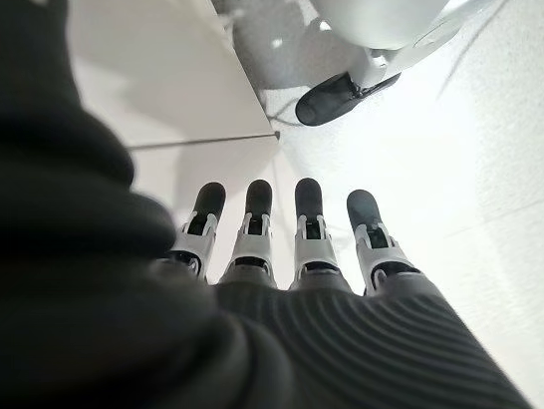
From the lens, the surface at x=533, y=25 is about 40.8 centimetres away.
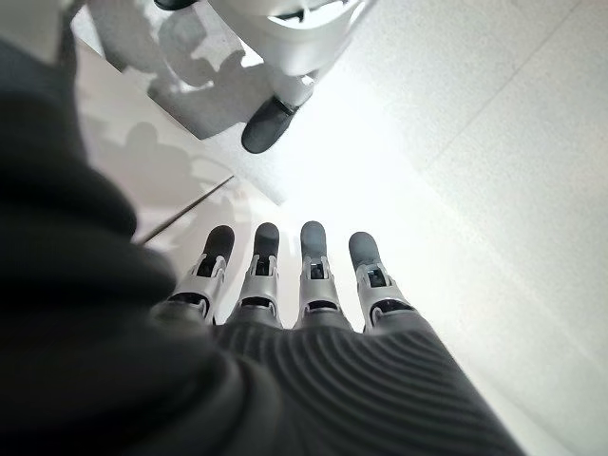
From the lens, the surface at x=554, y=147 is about 54.9 centimetres away.
